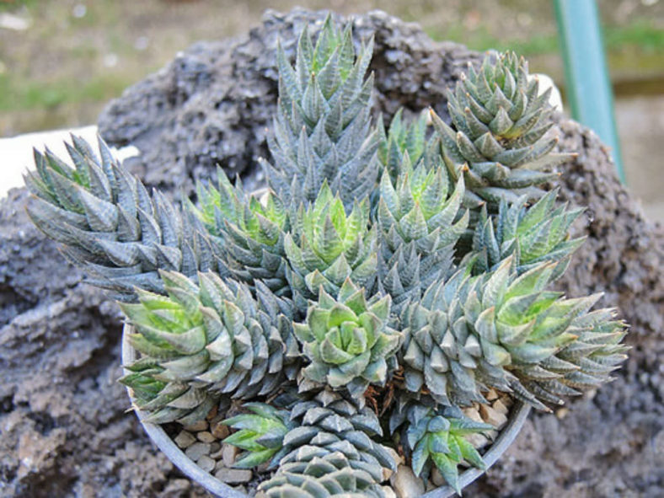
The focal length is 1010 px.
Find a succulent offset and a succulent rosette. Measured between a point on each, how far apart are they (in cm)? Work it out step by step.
Succulent offset: pixel (209, 342), depth ≈ 35.8 cm
Succulent rosette: pixel (348, 340), depth ≈ 36.4 cm
Gap in the image plane ≈ 5.0 cm
Depth gap = 36.4 - 35.8 = 0.6 cm
Total distance = sqrt(gap in the image plane^2 + depth gap^2) = sqrt(5.0^2 + 0.6^2) = 5.0 cm
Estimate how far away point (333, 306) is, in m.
0.360
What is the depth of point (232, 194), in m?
0.423
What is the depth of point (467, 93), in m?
0.417
